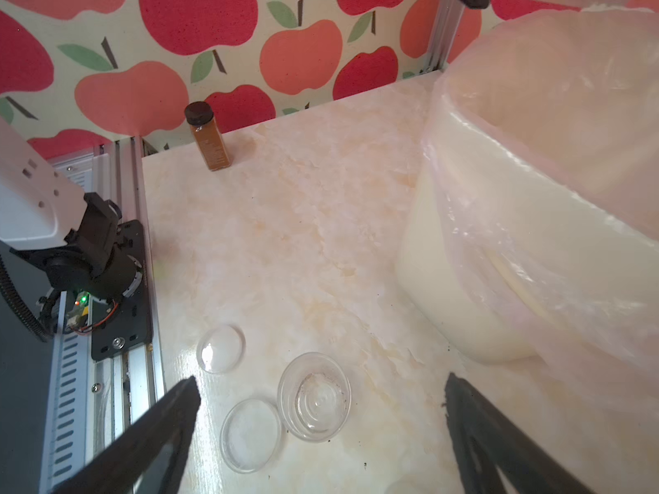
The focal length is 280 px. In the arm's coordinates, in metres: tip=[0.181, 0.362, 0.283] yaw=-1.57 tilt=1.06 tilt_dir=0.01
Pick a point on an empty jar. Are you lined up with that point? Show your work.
Empty jar: at (315, 397)
Spot straight below the gripper: (324, 428)
Error right in the image ≈ -0.011 m
Error up in the image ≈ 0.029 m
Image right, in the arm's axes = (cos(yaw), sin(yaw)) = (cos(-1.57), sin(-1.57)) = (0.001, -1.000)
Image up, in the arm's axes = (-sin(yaw), cos(yaw)) = (1.000, 0.001)
Move = error right · image right + error up · image up = -0.011 · (0.001, -1.000) + 0.029 · (1.000, 0.001) = (0.029, 0.011) m
New position = tip + move = (0.181, 0.362) + (0.029, 0.011) = (0.210, 0.373) m
Length of the move = √(0.029² + 0.011²) = 0.031 m
Lined up (within 0.02 m)? 0.031 ≥ 0.02, so no
